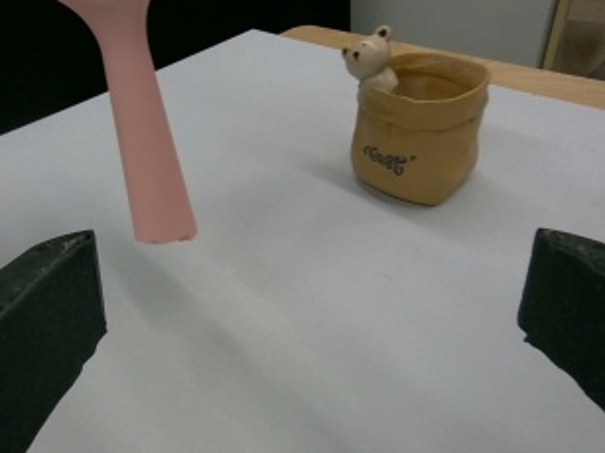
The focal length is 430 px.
the small yellow-brown pot at pixel (x=418, y=123) width (real)	2.9 in
estimated depth of the small yellow-brown pot at pixel (x=418, y=123)	9.7 in
